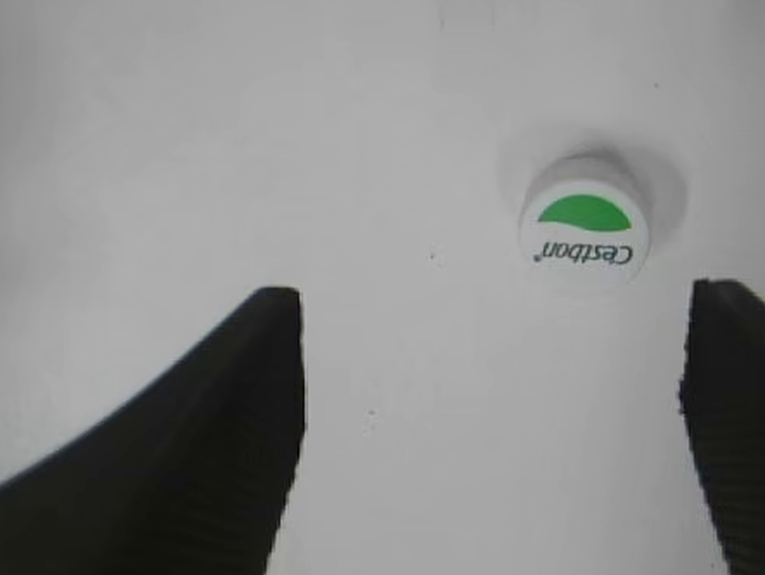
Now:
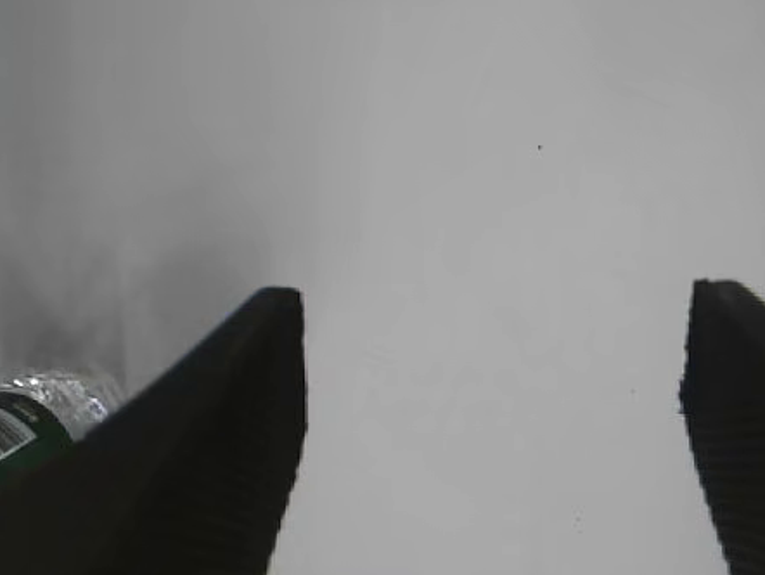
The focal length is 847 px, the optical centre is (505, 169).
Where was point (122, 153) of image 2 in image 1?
out of view
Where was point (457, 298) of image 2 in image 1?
[197, 117]
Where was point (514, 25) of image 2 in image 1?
out of view
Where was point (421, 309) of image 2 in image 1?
[148, 133]
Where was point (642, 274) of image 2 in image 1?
[447, 75]
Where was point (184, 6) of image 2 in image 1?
out of view
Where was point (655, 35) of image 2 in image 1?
out of view
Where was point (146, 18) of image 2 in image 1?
out of view
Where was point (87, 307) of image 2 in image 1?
out of view
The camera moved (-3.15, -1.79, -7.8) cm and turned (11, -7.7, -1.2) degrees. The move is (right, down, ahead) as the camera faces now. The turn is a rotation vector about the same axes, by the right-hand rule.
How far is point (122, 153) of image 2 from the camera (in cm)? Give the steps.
Match in image 1: out of view, so can't triangulate
Depth ~ 33.7 cm
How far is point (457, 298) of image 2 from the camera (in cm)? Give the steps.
Match in image 1: (197, 117)
Lens distortion: small
Corrected for the turn = (197, 117) rotated by (-11, 7.7, 1.2) degrees = (319, 274)
Parallax in x = 319 - 457 = -138 px
Pixels from centre = 319 - 505 = -186 px
Depth = (focal length * move right - pixels from centre * move ahead) / parallax = (847 * (-3.15) - (-186) * (-7.8)) / (-138) = (-2668.05 - 1450.8) / (-138) = -4118.85 / (-138) = 29.8 cm
